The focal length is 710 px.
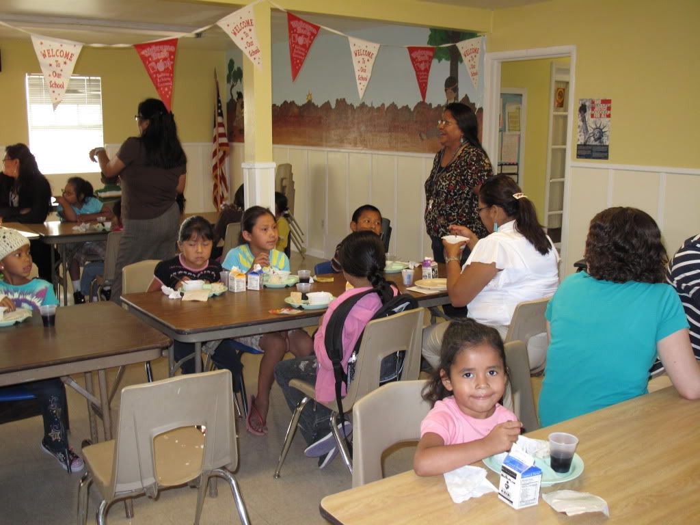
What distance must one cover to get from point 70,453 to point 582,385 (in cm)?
234

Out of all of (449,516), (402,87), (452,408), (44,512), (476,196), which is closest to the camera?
(449,516)

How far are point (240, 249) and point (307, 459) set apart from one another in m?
1.27

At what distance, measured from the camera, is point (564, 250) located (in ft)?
20.0

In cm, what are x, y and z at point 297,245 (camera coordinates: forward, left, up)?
(838, 62, 20)

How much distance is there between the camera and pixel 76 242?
230 inches

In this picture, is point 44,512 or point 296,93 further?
point 296,93

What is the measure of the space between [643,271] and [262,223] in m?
2.30

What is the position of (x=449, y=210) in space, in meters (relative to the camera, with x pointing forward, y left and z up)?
(4.81, -0.67, 0.35)

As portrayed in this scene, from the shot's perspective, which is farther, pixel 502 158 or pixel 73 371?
pixel 502 158

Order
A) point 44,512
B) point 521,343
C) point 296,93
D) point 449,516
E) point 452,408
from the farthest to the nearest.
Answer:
point 296,93
point 44,512
point 521,343
point 452,408
point 449,516

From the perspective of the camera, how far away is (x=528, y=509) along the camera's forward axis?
1.51 metres

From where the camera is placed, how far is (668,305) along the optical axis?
2111 millimetres

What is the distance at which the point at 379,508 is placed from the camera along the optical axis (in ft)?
4.94

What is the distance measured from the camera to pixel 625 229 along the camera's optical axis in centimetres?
216

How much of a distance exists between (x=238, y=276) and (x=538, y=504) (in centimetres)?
241

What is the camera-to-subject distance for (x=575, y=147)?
593cm

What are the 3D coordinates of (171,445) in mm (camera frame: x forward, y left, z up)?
(2512, 627, -644)

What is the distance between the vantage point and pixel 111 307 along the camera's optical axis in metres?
3.30

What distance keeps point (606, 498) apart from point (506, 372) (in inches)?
19.2

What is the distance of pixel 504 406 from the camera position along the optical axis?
2.23m

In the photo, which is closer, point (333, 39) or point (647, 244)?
point (647, 244)

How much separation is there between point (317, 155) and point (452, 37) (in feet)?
8.50
